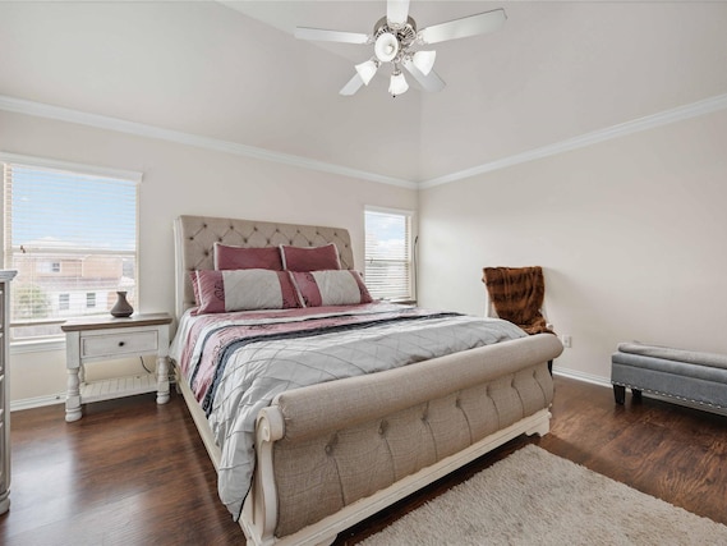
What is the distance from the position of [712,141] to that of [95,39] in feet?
15.1

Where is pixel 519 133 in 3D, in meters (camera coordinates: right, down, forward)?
(1.62, -1.45, 3.59)

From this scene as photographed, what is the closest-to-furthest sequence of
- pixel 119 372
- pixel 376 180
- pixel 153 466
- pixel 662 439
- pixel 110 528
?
pixel 110 528, pixel 153 466, pixel 662 439, pixel 119 372, pixel 376 180

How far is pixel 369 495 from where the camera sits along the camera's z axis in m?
1.34

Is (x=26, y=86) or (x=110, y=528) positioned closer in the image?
(x=110, y=528)

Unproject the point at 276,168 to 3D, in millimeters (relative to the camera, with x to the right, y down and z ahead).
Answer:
(-979, -1170, 3710)

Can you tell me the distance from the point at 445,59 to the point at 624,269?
2.51 meters

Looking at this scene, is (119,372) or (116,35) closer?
(116,35)

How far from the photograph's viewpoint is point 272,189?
3.68 m

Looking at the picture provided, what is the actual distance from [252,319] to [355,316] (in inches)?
27.2

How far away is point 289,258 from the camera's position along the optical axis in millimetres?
3237

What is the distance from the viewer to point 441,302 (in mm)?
4688

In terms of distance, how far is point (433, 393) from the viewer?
1458 millimetres

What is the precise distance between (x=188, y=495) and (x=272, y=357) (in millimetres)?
921

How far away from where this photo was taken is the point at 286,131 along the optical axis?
3.46 m

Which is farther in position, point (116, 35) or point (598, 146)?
point (598, 146)

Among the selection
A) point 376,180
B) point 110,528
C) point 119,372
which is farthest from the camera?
point 376,180

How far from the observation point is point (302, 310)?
8.84ft

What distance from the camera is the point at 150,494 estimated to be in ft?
5.14

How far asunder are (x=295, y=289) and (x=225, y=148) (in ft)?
5.52

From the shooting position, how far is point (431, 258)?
15.8 ft

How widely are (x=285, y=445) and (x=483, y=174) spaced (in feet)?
13.0

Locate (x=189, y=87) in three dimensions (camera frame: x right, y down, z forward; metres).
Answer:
(-1.46, -1.55, 2.74)
